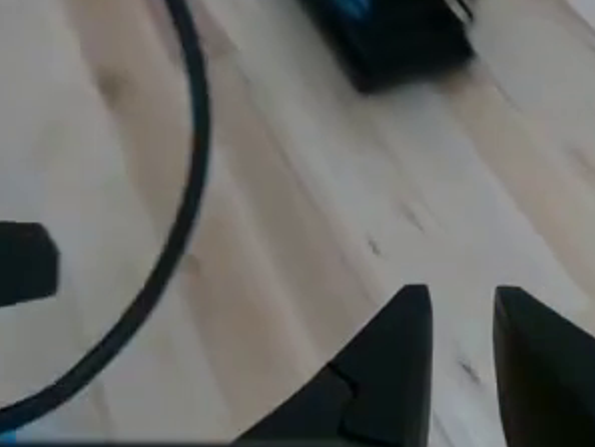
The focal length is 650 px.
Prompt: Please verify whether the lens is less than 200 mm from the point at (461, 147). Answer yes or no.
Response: no

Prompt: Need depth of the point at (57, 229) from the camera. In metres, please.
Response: 0.336

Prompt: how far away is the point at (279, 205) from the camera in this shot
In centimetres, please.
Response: 33.9

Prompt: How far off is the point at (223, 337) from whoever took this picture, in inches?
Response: 11.9

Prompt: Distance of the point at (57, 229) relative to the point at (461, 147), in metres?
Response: 0.213

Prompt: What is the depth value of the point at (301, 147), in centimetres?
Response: 35.9

